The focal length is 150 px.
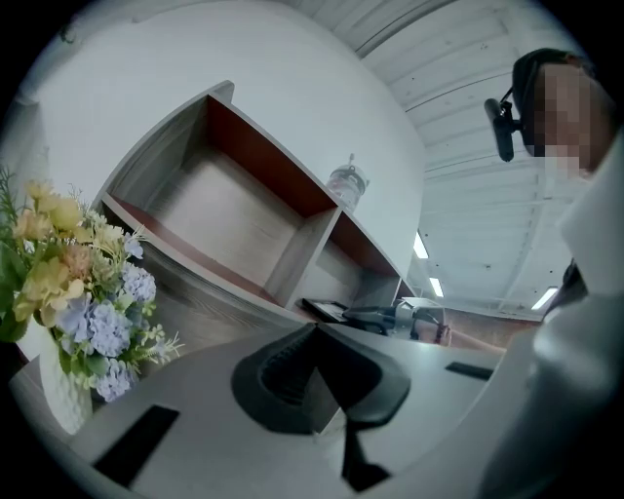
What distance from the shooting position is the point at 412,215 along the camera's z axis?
0.777 meters

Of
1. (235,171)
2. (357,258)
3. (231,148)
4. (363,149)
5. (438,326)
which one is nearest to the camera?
(438,326)

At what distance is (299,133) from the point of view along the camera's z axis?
369mm

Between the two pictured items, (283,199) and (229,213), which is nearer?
(229,213)

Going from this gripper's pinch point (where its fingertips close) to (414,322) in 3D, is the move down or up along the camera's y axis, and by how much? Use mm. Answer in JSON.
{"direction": "down", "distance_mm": 60}

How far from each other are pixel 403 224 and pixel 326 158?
53.7 cm

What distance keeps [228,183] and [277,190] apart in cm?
10.9

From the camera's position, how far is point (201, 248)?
0.831 ft

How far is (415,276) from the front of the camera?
3.630m

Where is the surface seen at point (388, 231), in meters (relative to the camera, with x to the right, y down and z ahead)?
(0.337, -0.088, 0.610)

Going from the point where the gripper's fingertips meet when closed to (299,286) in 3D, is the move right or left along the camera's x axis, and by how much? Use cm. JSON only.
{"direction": "left", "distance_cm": 2.8}

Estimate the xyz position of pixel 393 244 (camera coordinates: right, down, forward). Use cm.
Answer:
(37.5, -3.2, 63.5)

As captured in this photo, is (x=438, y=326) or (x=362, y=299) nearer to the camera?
(x=438, y=326)

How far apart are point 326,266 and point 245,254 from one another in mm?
224

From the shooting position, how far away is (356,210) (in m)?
0.494

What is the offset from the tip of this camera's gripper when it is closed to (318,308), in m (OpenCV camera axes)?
(0.005, 0.082, 0.223)

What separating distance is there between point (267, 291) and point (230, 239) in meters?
0.136

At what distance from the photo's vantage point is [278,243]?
34.5cm

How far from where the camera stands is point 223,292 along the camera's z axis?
0.896 feet

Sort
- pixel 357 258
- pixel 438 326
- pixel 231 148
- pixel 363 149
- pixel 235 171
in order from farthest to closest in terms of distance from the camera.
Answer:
pixel 363 149 > pixel 357 258 > pixel 235 171 > pixel 231 148 > pixel 438 326

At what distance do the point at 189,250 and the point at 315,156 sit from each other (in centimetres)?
41.0

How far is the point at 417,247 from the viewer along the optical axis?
6.579ft

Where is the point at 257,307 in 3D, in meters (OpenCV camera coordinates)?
(-0.125, 0.129, 0.311)

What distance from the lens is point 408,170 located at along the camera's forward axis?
0.779 meters

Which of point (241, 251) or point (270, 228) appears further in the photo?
point (270, 228)

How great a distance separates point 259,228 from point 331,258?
0.721ft

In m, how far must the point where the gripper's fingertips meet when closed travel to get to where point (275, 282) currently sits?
0.199
